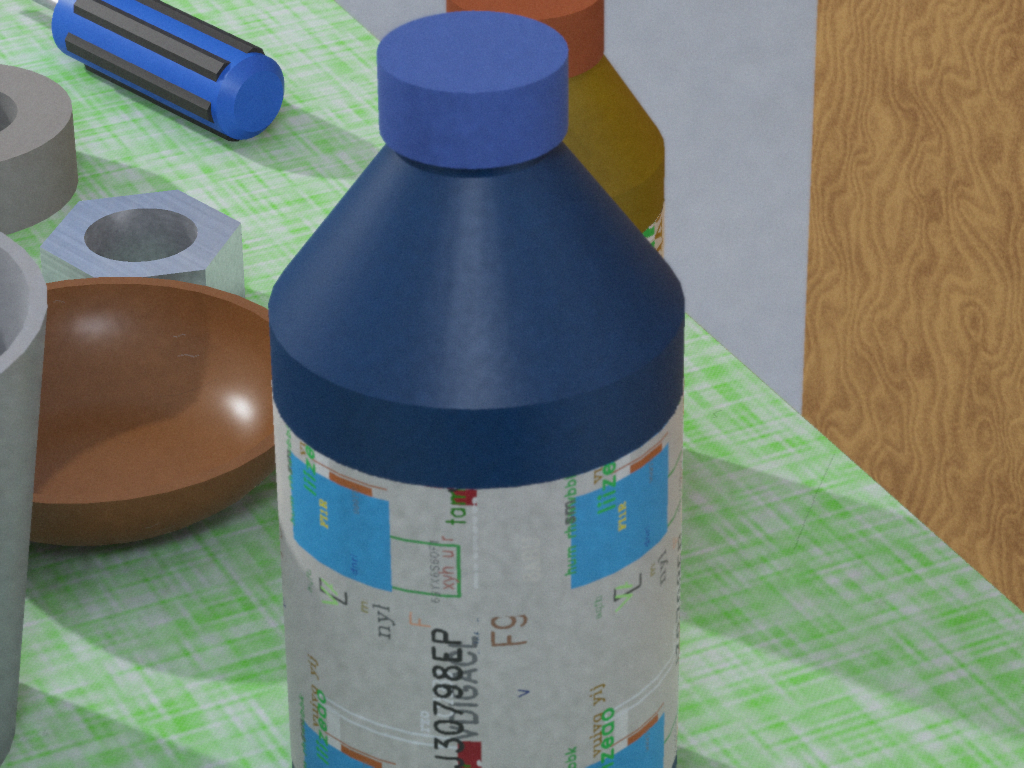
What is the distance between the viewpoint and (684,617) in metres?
0.667

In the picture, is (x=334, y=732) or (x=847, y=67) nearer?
(x=334, y=732)

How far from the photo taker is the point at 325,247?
0.553 meters

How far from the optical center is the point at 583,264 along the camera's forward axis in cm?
54.4

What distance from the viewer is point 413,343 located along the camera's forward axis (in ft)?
1.764

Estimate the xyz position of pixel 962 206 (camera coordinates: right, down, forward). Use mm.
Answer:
(134, -53, 1029)

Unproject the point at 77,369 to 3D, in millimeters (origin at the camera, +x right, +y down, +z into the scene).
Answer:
(-92, -3, 733)

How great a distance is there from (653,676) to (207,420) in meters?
0.171

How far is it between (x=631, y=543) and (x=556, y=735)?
35 millimetres

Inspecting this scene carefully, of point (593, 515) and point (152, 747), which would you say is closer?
point (593, 515)

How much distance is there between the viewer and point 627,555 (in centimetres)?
56.1

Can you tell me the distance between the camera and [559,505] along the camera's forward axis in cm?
54.8

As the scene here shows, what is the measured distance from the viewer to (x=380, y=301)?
1.775 ft

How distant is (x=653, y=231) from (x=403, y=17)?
198.8cm

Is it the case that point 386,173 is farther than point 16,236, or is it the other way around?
point 16,236

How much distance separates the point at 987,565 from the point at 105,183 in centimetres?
35.8

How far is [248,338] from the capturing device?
725mm

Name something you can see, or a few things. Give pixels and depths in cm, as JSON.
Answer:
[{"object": "screwdriver", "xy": [173, 62], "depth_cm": 84.1}, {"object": "bottle", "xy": [479, 434], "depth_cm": 53.8}]
